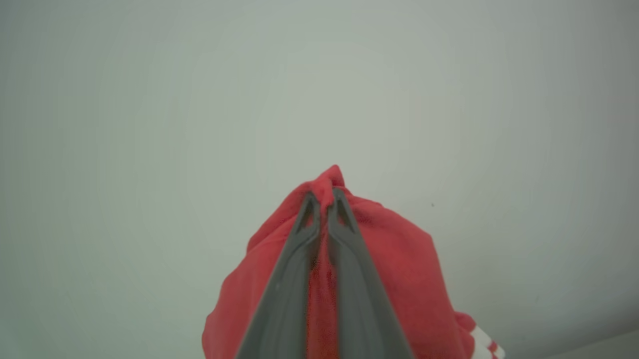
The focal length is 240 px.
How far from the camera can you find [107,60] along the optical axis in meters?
0.420

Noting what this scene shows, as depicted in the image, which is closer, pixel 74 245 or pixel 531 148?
pixel 531 148

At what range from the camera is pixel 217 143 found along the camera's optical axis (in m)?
0.430

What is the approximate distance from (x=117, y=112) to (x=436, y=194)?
607mm

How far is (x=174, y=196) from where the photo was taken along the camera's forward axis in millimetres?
443

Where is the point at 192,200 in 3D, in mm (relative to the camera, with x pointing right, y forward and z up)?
(-239, 443, -18)

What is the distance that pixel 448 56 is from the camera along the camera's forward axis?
0.401m

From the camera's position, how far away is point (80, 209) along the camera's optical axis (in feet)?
1.477

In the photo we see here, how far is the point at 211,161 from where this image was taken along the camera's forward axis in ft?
1.423

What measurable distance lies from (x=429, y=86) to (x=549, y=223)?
34.7 cm

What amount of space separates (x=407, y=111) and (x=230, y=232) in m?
0.389

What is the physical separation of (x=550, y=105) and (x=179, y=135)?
2.188ft

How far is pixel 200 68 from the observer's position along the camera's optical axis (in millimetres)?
417

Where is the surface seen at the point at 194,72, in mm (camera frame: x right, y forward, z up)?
(-225, 418, 211)

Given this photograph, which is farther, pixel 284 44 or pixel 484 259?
pixel 484 259

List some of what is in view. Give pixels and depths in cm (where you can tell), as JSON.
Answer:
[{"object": "red garment", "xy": [394, 259]}, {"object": "pale wall", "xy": [149, 99], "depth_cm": 42.5}]

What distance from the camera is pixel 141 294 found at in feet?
1.557
